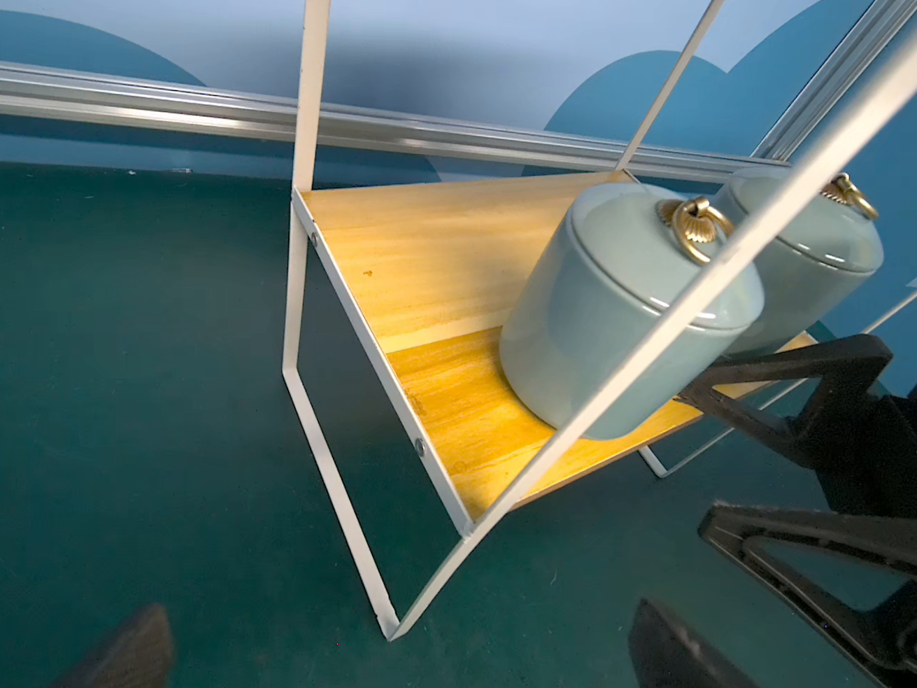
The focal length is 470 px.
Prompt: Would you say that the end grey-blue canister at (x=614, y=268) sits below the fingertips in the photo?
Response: no

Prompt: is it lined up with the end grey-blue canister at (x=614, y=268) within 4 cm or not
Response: no

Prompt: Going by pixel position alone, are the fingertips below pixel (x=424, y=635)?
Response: no

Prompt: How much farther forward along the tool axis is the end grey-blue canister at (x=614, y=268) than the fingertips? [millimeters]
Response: 88 mm

